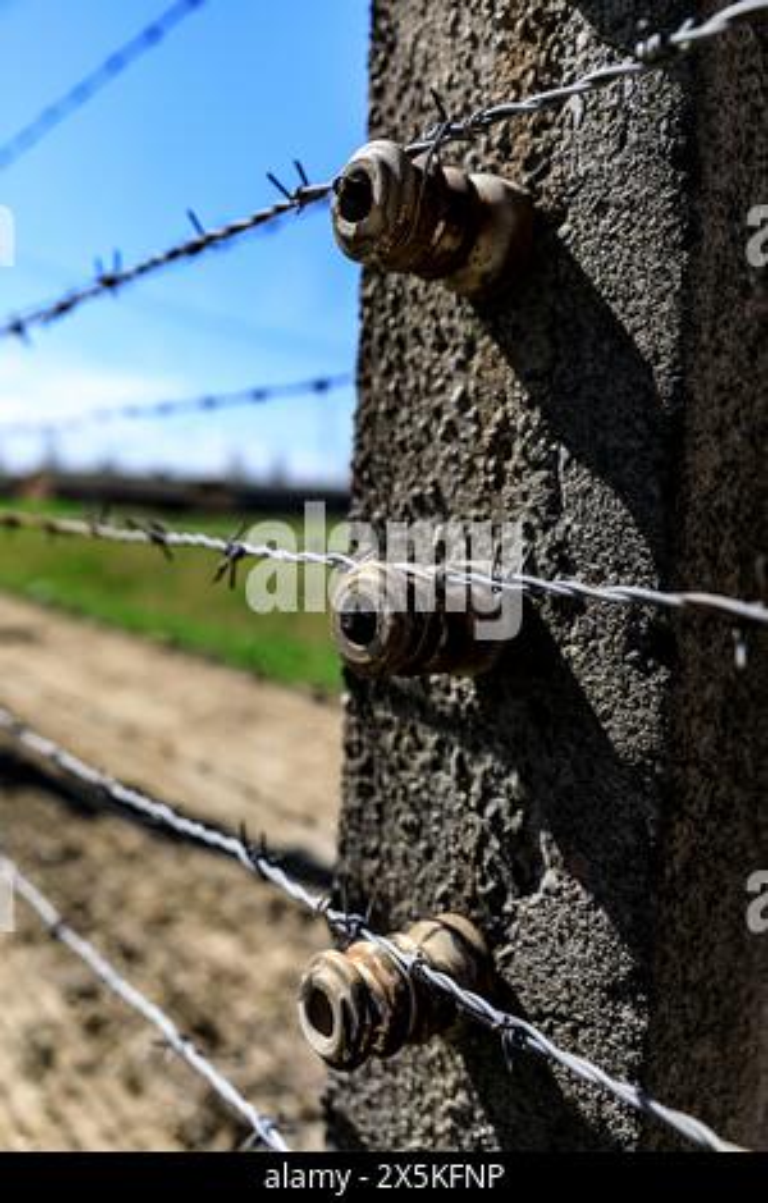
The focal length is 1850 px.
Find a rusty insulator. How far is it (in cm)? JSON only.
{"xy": [431, 221], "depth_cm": 63.7}
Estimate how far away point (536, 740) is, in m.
0.663
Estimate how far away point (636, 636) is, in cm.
62.6
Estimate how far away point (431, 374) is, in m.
0.716
